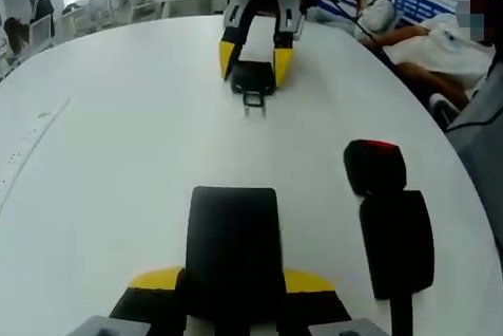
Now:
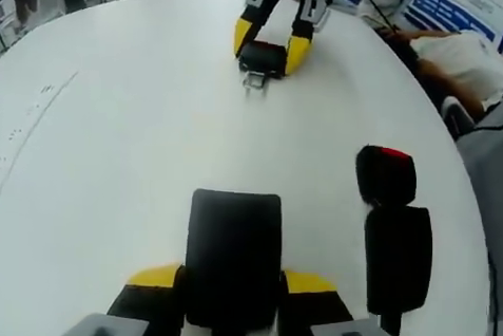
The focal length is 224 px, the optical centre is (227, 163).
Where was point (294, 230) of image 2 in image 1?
[291, 228]
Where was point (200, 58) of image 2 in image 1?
[189, 79]
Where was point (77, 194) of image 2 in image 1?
[76, 210]
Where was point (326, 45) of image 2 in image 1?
[309, 54]
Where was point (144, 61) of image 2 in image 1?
[136, 85]
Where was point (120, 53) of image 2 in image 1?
[112, 79]
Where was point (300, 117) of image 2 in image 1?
[287, 124]
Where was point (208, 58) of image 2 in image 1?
[196, 78]
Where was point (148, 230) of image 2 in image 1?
[147, 239]
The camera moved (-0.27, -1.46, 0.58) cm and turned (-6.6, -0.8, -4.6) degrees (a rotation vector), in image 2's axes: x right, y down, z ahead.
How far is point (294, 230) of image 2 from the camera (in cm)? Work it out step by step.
Match in image 1: (291, 228)
Lens distortion: too large to triangulate
Estimated depth ≈ 14.6 cm
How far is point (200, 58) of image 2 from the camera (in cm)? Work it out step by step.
Match in image 1: (189, 79)
Lens distortion: too large to triangulate
Estimated depth ≈ 26.7 cm
